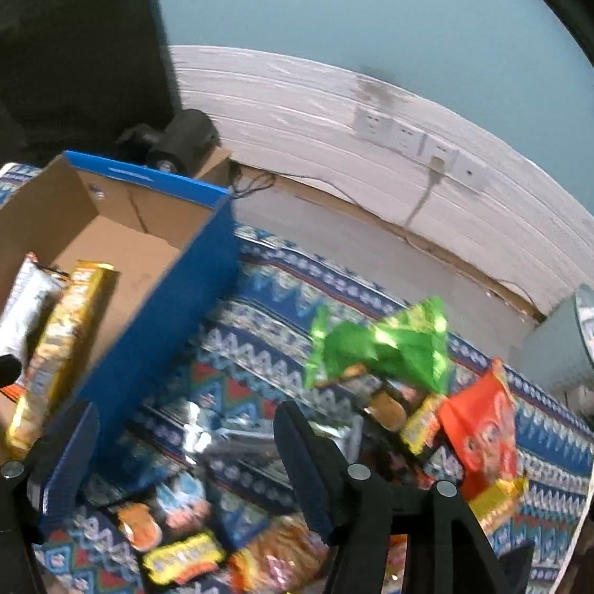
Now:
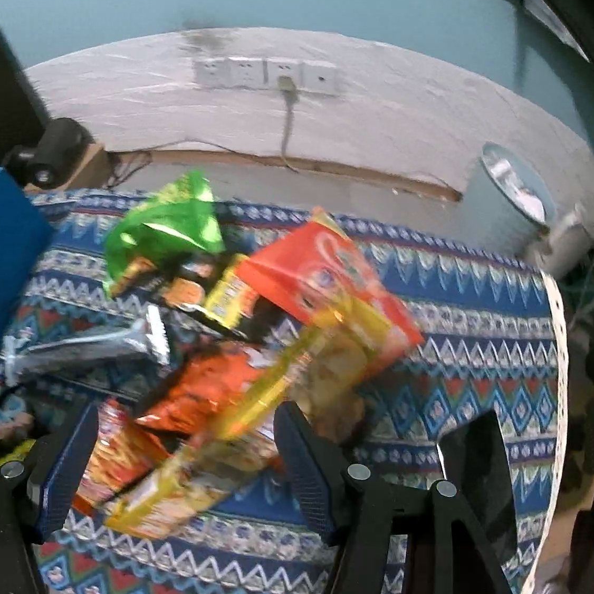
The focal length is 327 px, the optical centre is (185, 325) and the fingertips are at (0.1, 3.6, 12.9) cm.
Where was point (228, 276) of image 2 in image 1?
[426, 406]
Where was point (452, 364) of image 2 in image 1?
[523, 502]
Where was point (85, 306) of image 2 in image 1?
[280, 388]
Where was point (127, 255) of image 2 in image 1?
[356, 361]
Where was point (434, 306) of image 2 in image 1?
[529, 455]
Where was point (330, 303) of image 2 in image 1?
[488, 453]
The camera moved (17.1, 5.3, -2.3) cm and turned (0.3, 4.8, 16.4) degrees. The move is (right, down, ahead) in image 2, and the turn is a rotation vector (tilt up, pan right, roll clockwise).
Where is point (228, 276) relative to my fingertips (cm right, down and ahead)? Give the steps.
In image 1: (426, 406)
Lens distortion: too large to triangulate
Depth ~ 26.6 cm
Right of the camera = (x - centre x) * depth / focal length = (228 - 185) * 26.6 / 327 = 3.5 cm
Down from the camera = (y - centre y) * depth / focal length = (276 - 325) * 26.6 / 327 = -4.0 cm
Offset = (right, down, depth) - fingertips = (3.5, -4.0, 26.6) - (0.1, 3.6, 12.9) = (3.4, -7.6, 13.7) cm
Is that point where the fingertips would close? no
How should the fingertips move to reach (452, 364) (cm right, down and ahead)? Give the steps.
In image 1: (523, 502)
Lens distortion: too large to triangulate
Depth ~ 22.2 cm
Right of the camera ~ 24.4 cm
Down from the camera ~ 3.6 cm
Offset = (right, down, depth) - fingertips = (24.4, 3.6, 22.2) - (0.1, 3.6, 12.9) = (24.3, 0.0, 9.3) cm
Is that point where the fingertips would close? no
